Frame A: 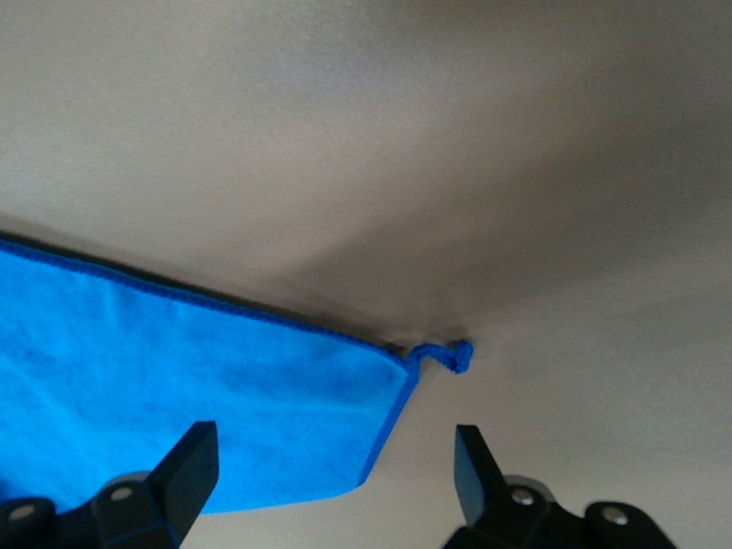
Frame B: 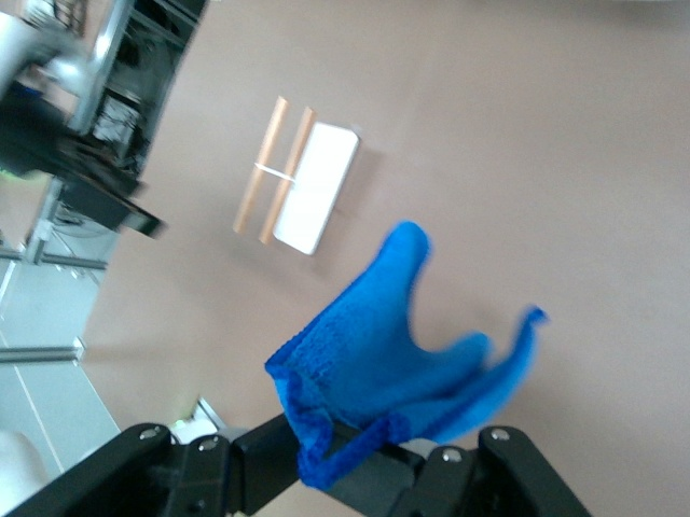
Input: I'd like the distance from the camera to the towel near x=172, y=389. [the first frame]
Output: 23.8 centimeters
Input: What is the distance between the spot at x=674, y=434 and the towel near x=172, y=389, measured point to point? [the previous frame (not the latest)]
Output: 24.3 centimeters
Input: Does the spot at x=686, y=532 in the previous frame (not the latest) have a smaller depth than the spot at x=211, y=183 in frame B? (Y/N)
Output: Y
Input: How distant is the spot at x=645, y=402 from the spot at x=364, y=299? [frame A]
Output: 12.4 centimeters
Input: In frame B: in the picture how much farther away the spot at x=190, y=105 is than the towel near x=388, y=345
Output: 94.1 centimeters
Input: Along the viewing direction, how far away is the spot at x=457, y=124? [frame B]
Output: 66.3 centimeters
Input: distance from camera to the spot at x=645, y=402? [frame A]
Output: 18.1 centimeters
